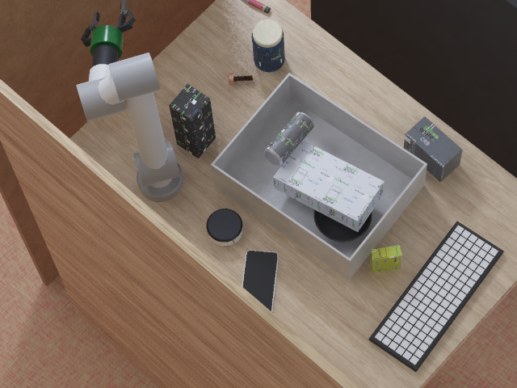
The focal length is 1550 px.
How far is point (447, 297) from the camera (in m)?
3.54
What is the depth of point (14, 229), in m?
4.70
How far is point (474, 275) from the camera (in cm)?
355.9
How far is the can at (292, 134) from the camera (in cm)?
366.8
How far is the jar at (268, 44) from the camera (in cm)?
382.3
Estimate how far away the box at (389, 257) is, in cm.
348.8
